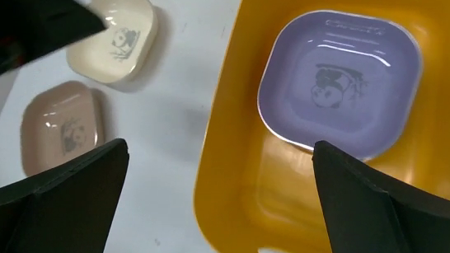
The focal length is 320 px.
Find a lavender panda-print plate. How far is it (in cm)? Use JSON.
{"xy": [342, 75], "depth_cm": 34.9}
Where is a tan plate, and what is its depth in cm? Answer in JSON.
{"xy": [62, 129], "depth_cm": 51.4}
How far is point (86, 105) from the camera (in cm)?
50.5
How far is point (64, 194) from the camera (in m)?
0.095
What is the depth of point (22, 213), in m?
0.076
